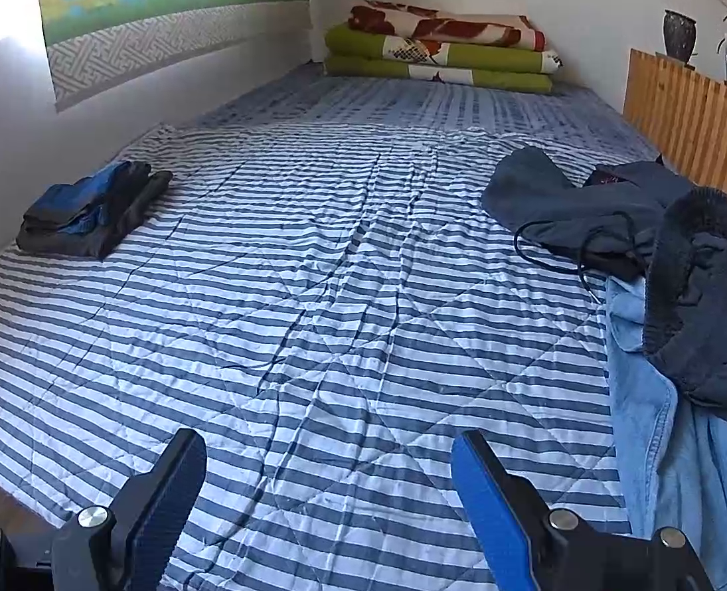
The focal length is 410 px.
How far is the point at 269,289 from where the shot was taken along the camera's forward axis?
1.456ft

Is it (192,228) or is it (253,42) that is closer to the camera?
(192,228)

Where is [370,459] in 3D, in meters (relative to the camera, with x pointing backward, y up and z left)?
(-0.286, -0.120, -0.006)

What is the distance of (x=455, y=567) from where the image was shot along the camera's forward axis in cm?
21.9

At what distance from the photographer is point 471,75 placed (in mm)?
1324

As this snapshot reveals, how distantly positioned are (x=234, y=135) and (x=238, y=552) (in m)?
0.90

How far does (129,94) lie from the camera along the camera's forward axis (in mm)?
845

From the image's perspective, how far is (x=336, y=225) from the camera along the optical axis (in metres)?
0.53

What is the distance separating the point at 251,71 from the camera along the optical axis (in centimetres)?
138.9

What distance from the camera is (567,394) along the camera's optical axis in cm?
32.0

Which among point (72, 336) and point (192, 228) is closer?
point (72, 336)

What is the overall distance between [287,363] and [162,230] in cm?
35.3

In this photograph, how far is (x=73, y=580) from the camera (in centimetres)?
4.6

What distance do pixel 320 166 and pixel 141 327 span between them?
1.435ft

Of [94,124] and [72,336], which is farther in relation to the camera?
[94,124]

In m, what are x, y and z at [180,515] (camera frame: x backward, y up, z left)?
(-0.083, -0.054, 0.044)

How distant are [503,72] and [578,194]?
1.04 meters
